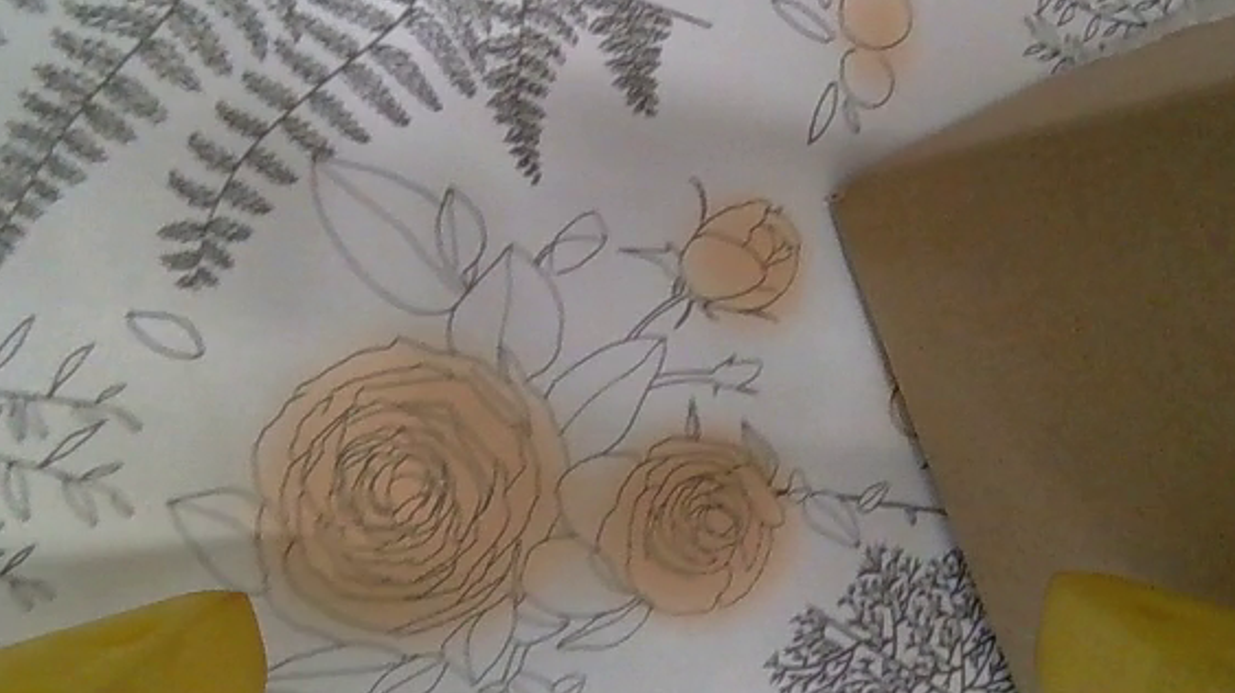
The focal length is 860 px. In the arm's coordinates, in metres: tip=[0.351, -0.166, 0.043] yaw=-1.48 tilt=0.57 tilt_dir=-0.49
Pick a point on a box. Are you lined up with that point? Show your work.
Box: at (1089, 262)
Going straight down, the gripper lands at: (575, 559)
Gap right in the image ≈ 0.042 m
Gap up in the image ≈ 0.038 m
Image right, in the arm's axes = (cos(yaw), sin(yaw)) = (cos(-1.48), sin(-1.48)) = (0.091, -0.996)
Image up, in the arm's axes = (-sin(yaw), cos(yaw)) = (0.996, 0.091)
Move = gap right * image right + gap up * image up = 0.042 * (0.091, -0.996) + 0.038 * (0.996, 0.091) = (0.042, -0.038) m
Target = tip + move = (0.351, -0.166) + (0.042, -0.038) = (0.393, -0.204) m
Length of the move = sqrt(0.042^2 + (-0.038)^2) = 0.057 m
Lined up (within 0.02 m)? 0.057 >= 0.02, so no
